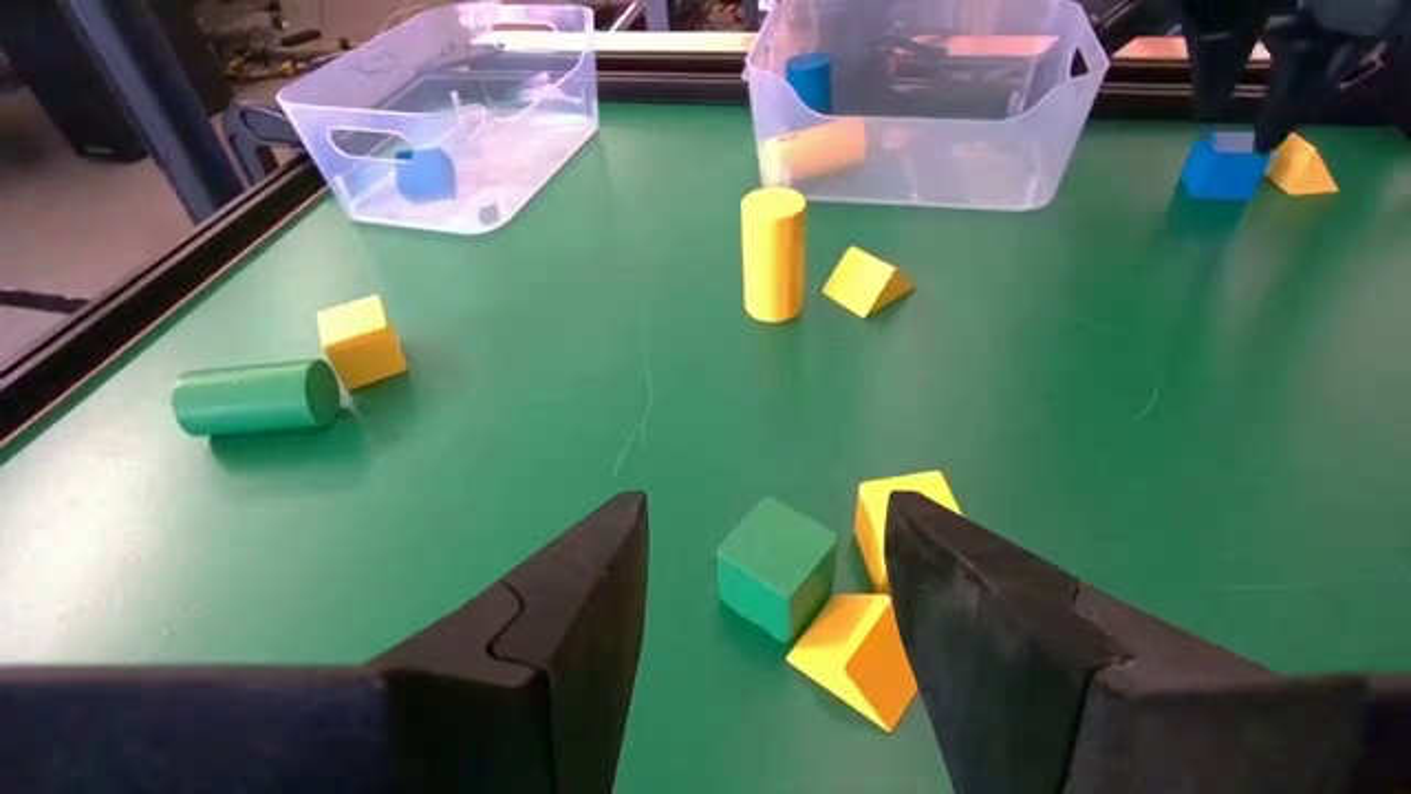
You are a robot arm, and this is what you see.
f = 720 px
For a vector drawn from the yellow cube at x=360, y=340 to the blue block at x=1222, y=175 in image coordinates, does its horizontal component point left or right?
right
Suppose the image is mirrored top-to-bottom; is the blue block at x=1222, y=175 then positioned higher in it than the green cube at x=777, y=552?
no
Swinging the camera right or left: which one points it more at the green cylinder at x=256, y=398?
left
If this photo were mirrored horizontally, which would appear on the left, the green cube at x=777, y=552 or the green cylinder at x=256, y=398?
the green cube
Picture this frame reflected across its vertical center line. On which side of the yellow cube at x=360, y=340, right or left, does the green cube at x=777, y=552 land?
left
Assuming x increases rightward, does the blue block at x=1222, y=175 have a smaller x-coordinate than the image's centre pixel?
no
